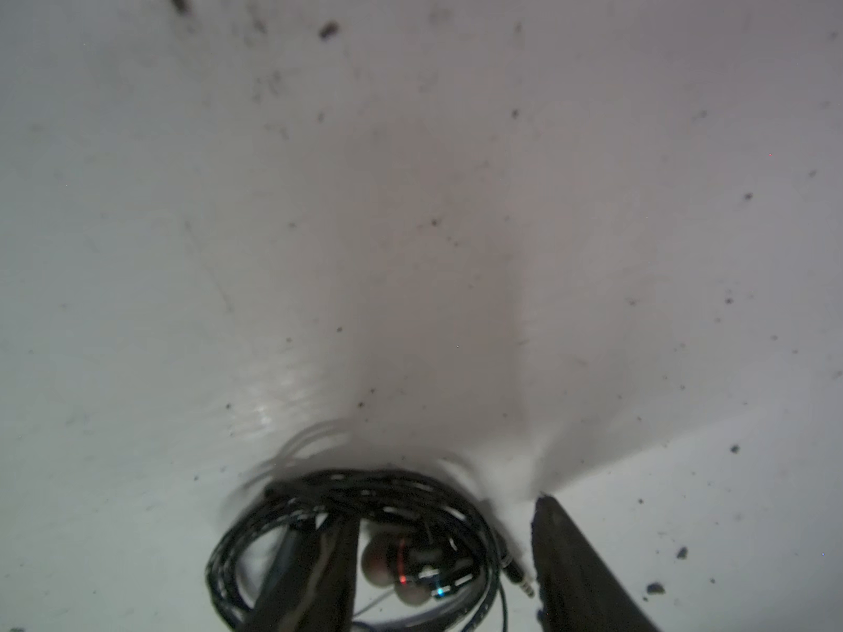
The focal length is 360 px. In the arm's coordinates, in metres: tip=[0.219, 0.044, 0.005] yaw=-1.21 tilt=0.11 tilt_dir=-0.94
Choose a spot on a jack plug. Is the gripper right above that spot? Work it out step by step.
Jack plug: pixel (519, 578)
Where the gripper would land: (442, 516)
Error right in the image ≈ 0.025 m
Error up in the image ≈ -0.033 m
Image right, in the arm's axes = (cos(yaw), sin(yaw)) = (cos(-1.21), sin(-1.21)) = (0.353, -0.936)
Image up, in the arm's axes = (-sin(yaw), cos(yaw)) = (0.936, 0.353)
Move = error right × image right + error up × image up = 0.025 × (0.353, -0.936) + (-0.033) × (0.936, 0.353) = (-0.022, -0.035) m
Goal = tip + move = (0.219, 0.044) + (-0.022, -0.035) = (0.197, 0.009) m
Length of the move = √((-0.022)² + (-0.035)²) = 0.041 m
Lined up (within 0.02 m)? 0.041 ≥ 0.02, so no
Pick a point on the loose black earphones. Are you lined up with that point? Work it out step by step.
Loose black earphones: pixel (385, 561)
Where the gripper would land: (442, 516)
Error right in the image ≈ -0.015 m
Error up in the image ≈ -0.009 m
Image right, in the arm's axes = (cos(yaw), sin(yaw)) = (cos(-1.21), sin(-1.21)) = (0.353, -0.936)
Image up, in the arm's axes = (-sin(yaw), cos(yaw)) = (0.936, 0.353)
Move = error right × image right + error up × image up = -0.015 × (0.353, -0.936) + (-0.009) × (0.936, 0.353) = (-0.014, 0.011) m
Goal = tip + move = (0.219, 0.044) + (-0.014, 0.011) = (0.205, 0.055) m
Length of the move = √((-0.014)² + 0.011²) = 0.018 m
Lined up (within 0.02 m)? 0.018 < 0.02, so yes
